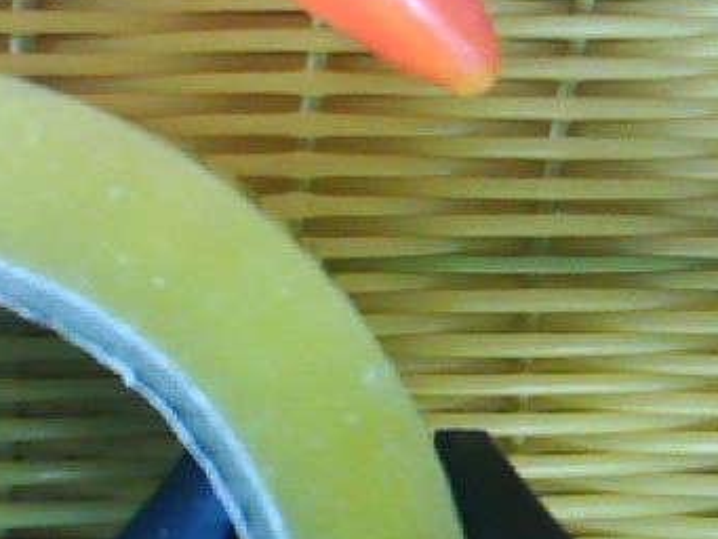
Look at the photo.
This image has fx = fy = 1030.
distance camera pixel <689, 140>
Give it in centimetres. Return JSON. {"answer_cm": 14.0}
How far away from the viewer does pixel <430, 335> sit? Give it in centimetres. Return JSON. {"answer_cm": 14.0}
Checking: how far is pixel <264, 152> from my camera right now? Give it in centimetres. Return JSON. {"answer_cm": 13.8}
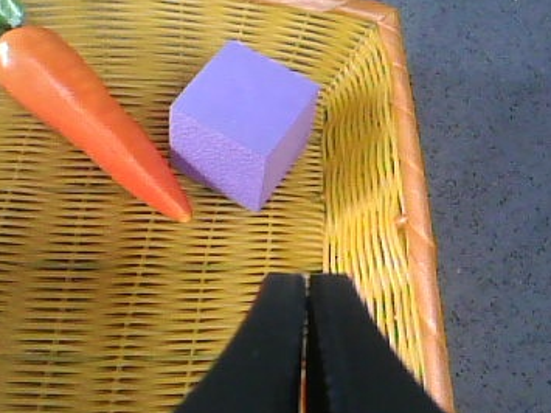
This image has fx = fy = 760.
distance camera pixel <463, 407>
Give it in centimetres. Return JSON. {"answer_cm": 41.0}
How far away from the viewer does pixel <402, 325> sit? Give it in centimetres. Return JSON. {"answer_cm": 36.8}
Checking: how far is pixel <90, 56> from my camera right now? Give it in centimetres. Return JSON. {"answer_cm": 45.7}
